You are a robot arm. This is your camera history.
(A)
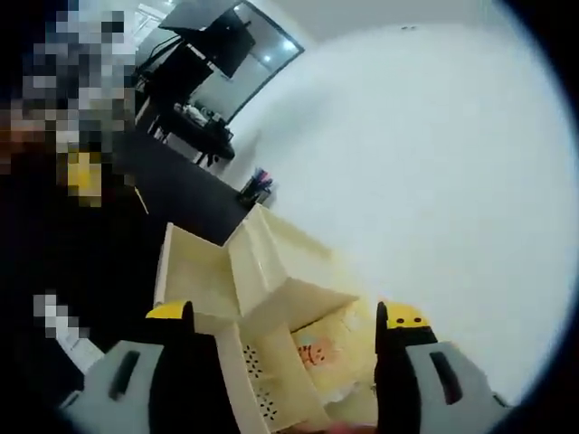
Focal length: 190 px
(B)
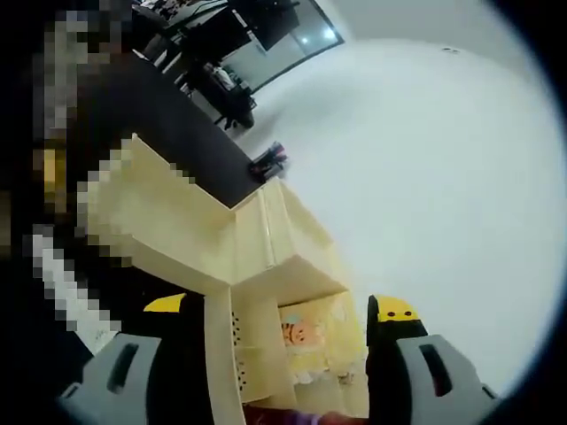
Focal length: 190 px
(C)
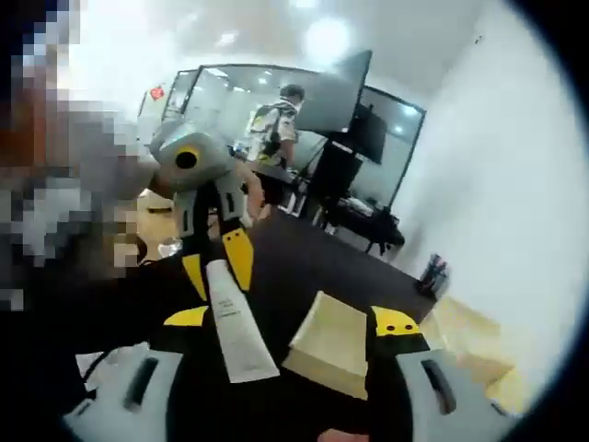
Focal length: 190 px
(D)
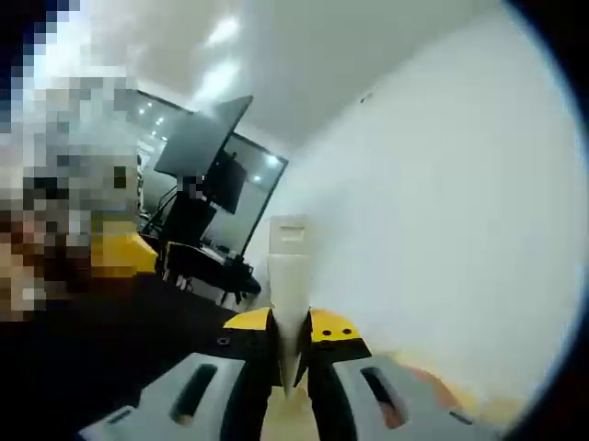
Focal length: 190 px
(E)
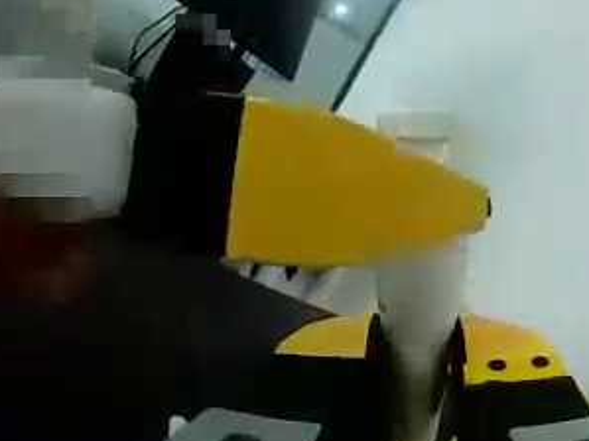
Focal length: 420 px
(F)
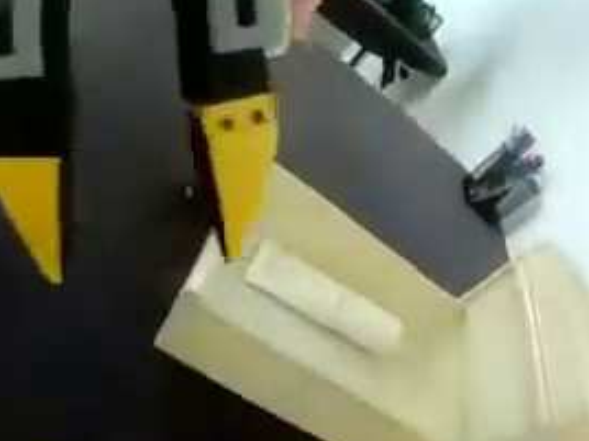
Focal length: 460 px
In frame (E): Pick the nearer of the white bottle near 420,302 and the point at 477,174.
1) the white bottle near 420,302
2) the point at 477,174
1
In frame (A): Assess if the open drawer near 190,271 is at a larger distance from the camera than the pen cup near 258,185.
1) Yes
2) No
2
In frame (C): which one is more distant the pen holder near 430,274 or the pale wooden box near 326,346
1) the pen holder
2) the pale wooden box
1
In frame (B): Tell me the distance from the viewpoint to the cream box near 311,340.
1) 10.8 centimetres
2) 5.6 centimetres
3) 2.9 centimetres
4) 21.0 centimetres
4
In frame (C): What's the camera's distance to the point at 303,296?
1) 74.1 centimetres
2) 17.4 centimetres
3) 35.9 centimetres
3
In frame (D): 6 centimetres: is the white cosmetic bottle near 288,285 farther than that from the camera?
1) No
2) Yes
2
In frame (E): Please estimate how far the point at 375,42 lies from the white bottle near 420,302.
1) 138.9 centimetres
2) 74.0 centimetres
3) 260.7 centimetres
3
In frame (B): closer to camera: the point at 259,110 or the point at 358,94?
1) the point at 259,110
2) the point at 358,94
2
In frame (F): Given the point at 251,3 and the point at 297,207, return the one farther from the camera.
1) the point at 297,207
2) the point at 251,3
1
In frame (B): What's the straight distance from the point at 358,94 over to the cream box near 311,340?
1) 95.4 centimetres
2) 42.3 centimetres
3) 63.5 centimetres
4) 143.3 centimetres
1
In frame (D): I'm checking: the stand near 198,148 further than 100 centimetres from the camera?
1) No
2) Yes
1
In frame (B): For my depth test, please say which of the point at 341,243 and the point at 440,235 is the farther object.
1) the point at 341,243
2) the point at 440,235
1
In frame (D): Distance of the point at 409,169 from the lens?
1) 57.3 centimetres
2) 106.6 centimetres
1
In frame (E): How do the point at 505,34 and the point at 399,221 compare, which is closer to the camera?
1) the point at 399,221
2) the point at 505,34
1
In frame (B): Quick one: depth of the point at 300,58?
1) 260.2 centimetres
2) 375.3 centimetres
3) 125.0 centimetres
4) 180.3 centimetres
4
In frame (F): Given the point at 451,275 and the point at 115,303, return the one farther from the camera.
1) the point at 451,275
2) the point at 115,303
1
